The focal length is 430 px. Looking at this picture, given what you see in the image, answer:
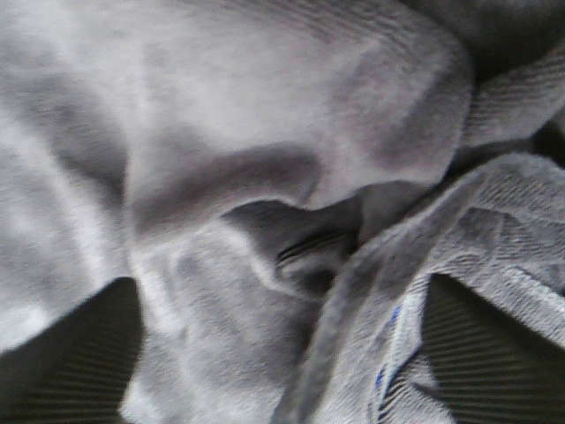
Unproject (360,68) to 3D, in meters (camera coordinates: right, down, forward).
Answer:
(0.019, -0.030, 0.105)

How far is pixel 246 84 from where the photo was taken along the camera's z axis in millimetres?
116

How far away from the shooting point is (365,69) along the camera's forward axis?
0.105m

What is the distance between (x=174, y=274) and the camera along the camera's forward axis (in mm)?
172

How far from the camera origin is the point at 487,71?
0.111 m

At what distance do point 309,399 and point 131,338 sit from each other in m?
0.056

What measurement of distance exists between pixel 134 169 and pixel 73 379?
8.4 cm

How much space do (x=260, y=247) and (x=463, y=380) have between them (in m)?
0.082

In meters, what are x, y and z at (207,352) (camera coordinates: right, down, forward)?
(-0.031, 0.067, 0.183)

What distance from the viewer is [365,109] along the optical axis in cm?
11.0

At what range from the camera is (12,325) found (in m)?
0.177

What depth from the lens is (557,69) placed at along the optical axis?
0.317 ft

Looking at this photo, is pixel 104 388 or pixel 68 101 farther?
pixel 68 101

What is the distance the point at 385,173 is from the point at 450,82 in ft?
0.089

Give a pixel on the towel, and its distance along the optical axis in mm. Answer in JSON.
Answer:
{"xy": [266, 132], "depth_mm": 127}

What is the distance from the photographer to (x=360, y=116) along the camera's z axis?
0.111 metres

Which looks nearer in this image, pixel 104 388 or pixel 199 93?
pixel 104 388

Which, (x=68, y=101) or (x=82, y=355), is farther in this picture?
(x=68, y=101)
